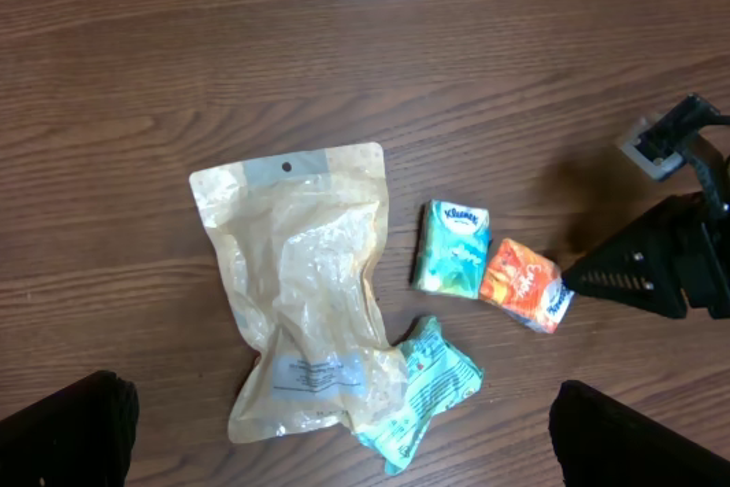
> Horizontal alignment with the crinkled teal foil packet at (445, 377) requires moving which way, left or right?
Right.
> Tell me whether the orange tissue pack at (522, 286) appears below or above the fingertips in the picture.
Above.
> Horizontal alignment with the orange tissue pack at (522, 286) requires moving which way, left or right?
Right.
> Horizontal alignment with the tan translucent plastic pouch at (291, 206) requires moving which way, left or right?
Left.
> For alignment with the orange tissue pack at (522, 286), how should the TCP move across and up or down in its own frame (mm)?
Right 151 mm / down 121 mm.
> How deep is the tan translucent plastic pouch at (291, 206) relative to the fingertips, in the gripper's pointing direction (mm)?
About 247 mm.
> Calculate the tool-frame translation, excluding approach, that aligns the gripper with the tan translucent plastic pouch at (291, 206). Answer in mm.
Left 37 mm / down 53 mm.
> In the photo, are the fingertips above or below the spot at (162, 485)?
Above.
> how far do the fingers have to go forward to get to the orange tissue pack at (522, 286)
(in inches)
About 9.5 in.
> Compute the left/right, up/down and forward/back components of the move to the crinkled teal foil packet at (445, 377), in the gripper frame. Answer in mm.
Right 84 mm / down 177 mm / forward 196 mm.
